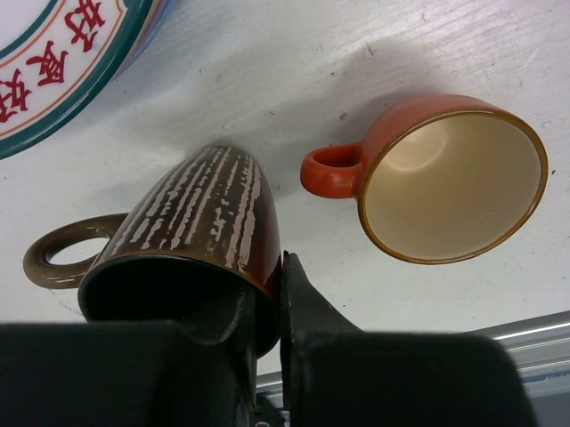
Approaching the brown handle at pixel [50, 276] to sweep it over to the mug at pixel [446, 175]: come at it from the right or left, in camera terms? left
From this camera angle, which side of the mug should you avoid searching to find the brown handle: right or left? right
